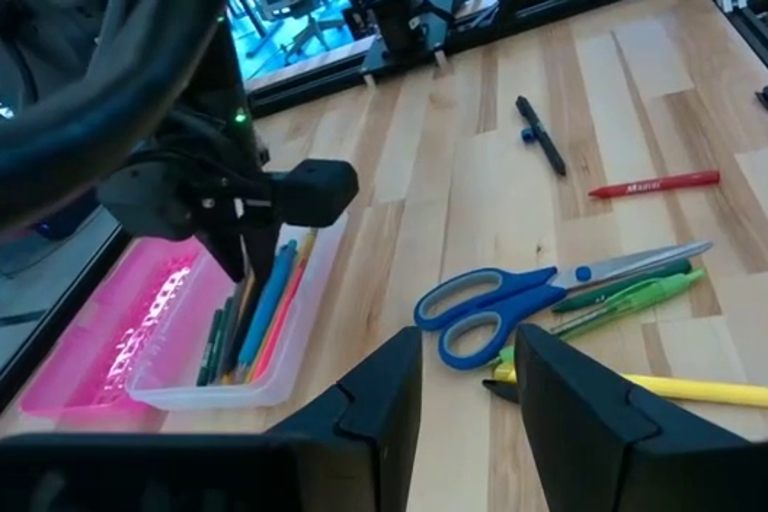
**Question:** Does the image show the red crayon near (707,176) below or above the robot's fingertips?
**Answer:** Above.

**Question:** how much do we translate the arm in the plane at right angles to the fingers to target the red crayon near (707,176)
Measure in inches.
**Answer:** Right 7.3 in, up 0.1 in.

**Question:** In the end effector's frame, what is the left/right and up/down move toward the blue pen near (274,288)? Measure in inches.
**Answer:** Left 5.6 in, down 3.9 in.

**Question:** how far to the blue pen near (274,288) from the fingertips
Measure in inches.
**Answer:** 12.8 in.

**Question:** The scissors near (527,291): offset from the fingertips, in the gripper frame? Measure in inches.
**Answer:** Right 2.2 in, down 2.7 in, forward 7.6 in.

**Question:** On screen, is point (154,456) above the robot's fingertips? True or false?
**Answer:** False.

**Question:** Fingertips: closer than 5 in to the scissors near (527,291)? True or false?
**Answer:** False.

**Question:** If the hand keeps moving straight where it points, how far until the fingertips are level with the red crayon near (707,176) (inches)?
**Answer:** 9.3 in.

